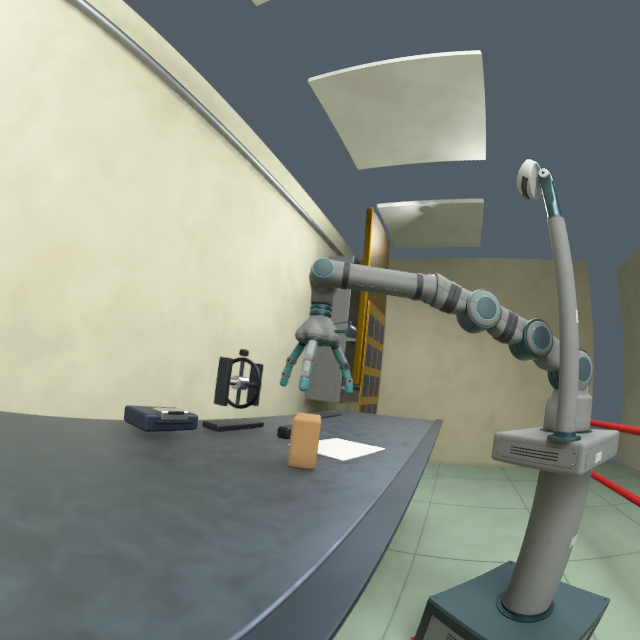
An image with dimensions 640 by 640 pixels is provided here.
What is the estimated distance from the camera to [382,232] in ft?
11.829

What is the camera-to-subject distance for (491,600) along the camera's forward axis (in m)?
0.614

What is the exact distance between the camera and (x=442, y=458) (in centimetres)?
381.8

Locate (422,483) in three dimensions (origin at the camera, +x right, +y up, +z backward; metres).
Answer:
(1.086, -1.732, -2.886)

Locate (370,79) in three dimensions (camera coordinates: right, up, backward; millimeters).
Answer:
(345, 1642, -1679)

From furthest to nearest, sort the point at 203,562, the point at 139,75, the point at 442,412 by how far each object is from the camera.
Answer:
the point at 442,412, the point at 139,75, the point at 203,562

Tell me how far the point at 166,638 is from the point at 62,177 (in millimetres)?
1701

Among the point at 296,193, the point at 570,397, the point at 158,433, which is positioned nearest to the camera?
the point at 570,397

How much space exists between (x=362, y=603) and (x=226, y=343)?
1.874m

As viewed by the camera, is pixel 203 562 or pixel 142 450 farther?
pixel 142 450

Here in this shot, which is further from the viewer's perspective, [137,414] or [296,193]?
[296,193]

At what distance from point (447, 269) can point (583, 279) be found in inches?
86.43

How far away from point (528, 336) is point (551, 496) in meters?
0.456

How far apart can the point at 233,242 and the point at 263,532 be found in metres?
2.171

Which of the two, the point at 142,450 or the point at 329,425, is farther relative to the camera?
the point at 329,425

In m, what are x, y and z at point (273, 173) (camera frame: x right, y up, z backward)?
(-0.434, 1.368, -2.685)

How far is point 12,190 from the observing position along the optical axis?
0.802 meters

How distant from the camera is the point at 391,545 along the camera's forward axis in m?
1.550

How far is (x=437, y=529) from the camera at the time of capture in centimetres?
175.9

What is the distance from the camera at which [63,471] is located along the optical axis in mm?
353

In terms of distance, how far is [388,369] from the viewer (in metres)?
4.443

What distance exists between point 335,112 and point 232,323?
5.957 ft

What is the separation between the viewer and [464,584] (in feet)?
2.426
